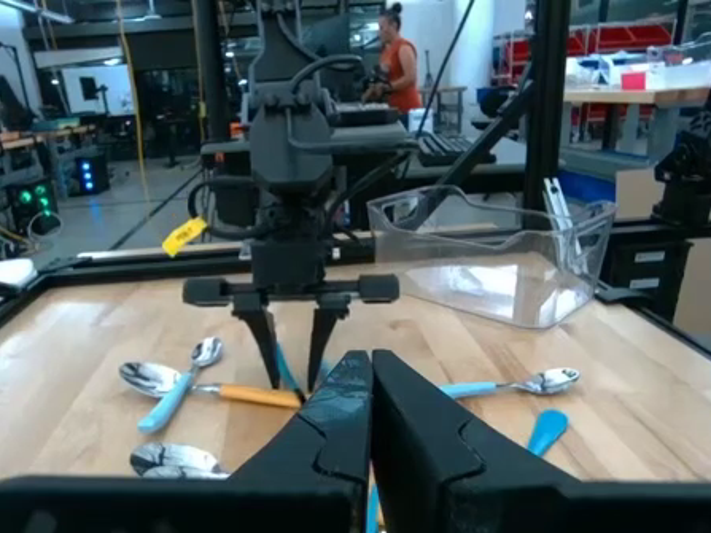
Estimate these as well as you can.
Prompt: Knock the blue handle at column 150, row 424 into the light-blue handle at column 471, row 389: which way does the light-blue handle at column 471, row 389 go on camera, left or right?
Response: right

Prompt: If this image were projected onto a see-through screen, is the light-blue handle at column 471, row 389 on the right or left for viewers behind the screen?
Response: left

